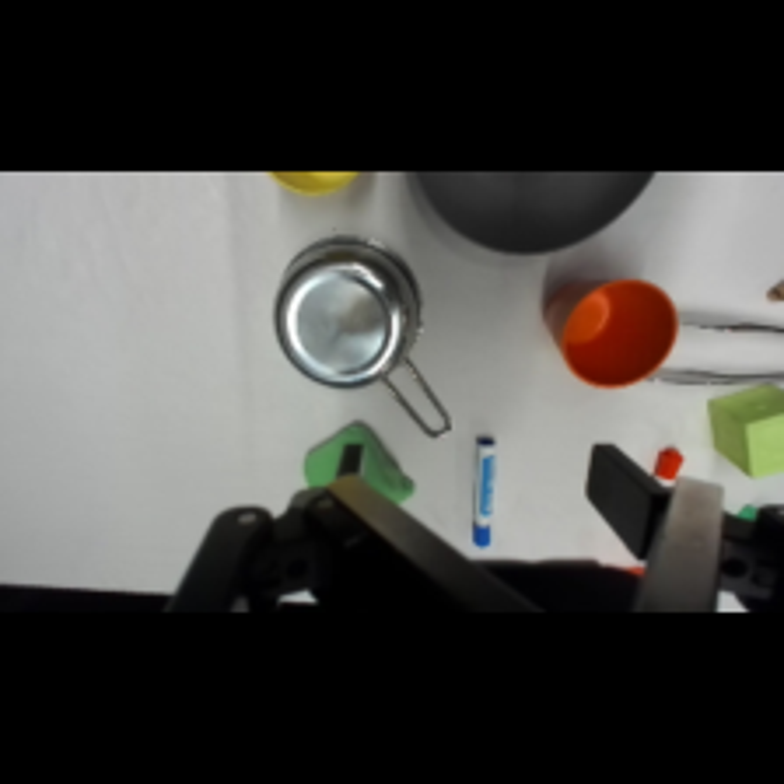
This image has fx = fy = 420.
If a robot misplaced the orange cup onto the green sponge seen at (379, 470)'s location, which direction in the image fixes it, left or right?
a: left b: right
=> b
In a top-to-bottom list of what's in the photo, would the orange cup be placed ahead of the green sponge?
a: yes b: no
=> a
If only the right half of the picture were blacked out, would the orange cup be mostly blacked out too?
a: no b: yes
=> b
